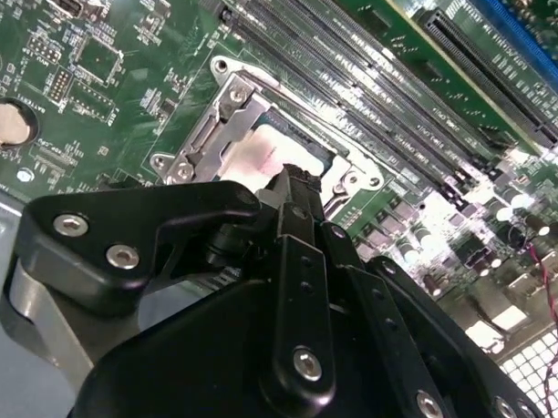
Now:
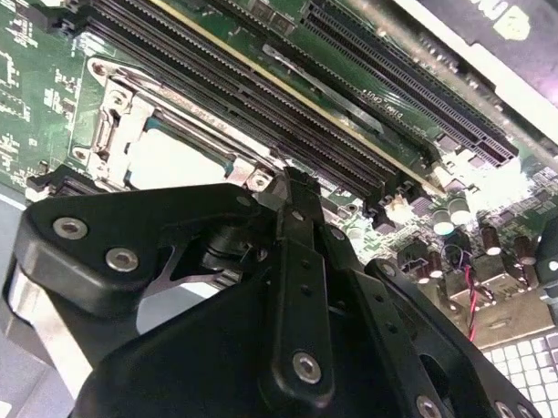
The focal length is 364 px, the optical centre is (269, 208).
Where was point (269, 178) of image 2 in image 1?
[362, 175]
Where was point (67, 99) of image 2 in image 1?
[168, 100]
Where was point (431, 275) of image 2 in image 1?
[492, 264]
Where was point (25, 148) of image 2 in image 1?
[89, 159]
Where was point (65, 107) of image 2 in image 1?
[163, 108]
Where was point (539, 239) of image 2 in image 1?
out of view
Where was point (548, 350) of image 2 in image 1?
out of view
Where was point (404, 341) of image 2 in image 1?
on the gripper
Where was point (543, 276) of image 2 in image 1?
out of view
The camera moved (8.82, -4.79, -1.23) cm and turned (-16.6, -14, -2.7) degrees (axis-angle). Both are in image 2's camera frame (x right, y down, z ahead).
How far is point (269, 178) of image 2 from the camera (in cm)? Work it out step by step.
Same point in image 1: (362, 175)
Lens distortion: small
Without the rotation = (362, 175) rotated by (16.6, 14, 2.7) degrees = (482, 60)
Parallax in x = 482 - 269 = 213 px
Pixels from centre = 482 - 269 = 213 px
Depth = (focal length * move right - pixels from centre * move ahead) / parallax = (364 * 8.82 - 213 * (-1.23)) / 213 = (3210.48 - (-261.99)) / 213 = 3472.47 / 213 = 16.3 cm
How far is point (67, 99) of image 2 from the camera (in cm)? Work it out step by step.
Same point in image 1: (168, 100)
Lens distortion: small
Without the rotation = (168, 100) rotated by (16.6, 14, 2.7) degrees = (261, -26)
Parallax in x = 261 - 67 = 194 px
Pixels from centre = 261 - 269 = -8 px
Depth = (focal length * move right - pixels from centre * move ahead) / parallax = (364 * 8.82 - (-8) * (-1.23)) / 194 = (3210.48 - 9.84) / 194 = 3200.64 / 194 = 16.5 cm
